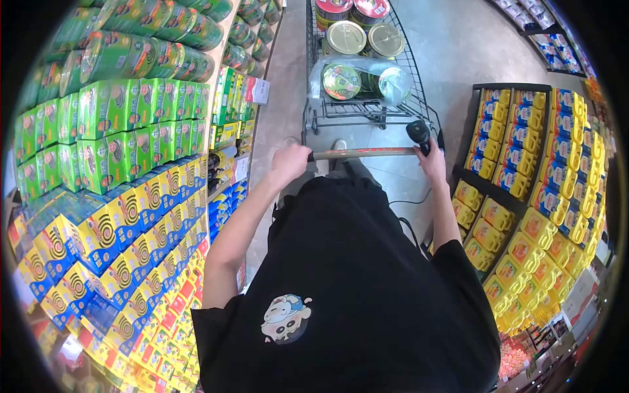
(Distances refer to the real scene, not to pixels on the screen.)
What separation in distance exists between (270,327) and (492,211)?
1491mm

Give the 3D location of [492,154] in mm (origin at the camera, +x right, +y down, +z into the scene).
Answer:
(1321, -366, 995)

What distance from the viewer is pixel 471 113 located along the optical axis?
3.944 feet

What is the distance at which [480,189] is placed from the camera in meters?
1.16

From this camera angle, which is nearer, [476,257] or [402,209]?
[476,257]

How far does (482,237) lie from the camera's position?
993 millimetres

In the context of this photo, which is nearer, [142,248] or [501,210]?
[142,248]

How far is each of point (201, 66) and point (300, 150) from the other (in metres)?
0.53

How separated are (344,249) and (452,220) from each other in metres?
0.32

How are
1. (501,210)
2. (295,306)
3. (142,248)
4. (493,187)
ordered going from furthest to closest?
(493,187), (501,210), (142,248), (295,306)

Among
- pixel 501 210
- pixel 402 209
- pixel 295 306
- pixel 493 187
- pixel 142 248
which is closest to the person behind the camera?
pixel 295 306

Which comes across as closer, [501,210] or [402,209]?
[501,210]

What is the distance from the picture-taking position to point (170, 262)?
0.60 meters

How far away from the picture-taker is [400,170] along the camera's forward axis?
1.51 meters

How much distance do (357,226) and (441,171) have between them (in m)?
0.34

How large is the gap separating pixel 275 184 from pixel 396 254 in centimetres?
28.2

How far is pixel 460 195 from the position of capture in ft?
4.22

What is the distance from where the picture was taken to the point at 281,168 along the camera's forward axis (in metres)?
0.43

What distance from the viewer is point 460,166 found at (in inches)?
53.05

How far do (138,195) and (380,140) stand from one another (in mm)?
1532

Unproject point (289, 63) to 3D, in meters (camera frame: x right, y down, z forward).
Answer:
(-0.158, -1.023, 1.203)

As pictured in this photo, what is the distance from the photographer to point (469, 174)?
1.24 meters

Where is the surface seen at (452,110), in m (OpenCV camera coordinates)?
(1.142, -0.755, 1.204)
